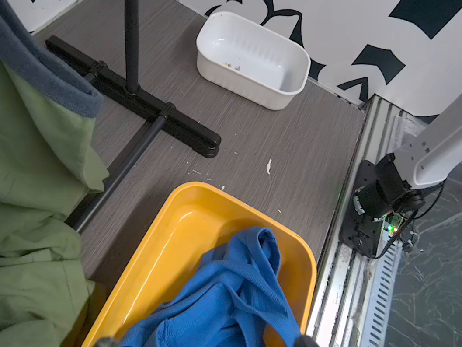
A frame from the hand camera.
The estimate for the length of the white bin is 0.26 m.
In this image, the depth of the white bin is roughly 0.72 m.
